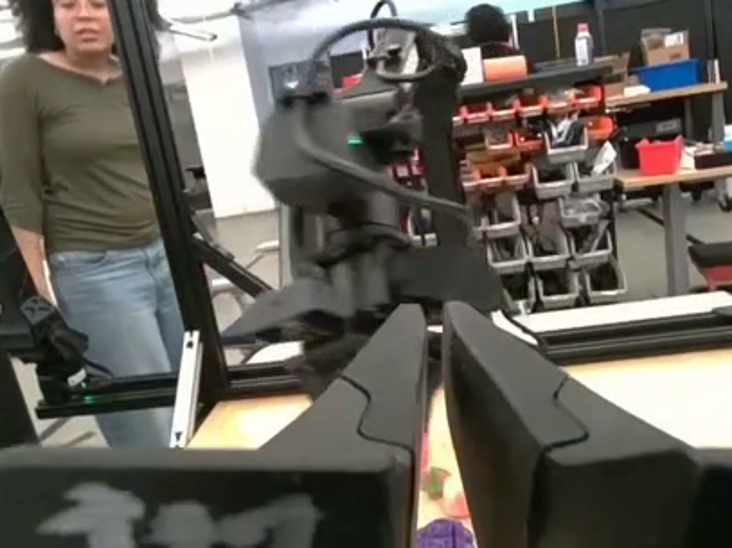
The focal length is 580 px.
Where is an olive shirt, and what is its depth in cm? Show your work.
Pixel: (65, 137)
Edge pixels: (49, 63), (86, 250)
Apparent size = sqrt((86 - 49)^2 + (250 - 63)^2) = 191 px
Real size ≈ 38.4 cm
Depth = focal length * real size / apparent size = 580 * 38.4 / 191 = 116.6 cm
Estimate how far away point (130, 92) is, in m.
0.725
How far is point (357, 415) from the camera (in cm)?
6.3
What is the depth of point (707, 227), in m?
3.481
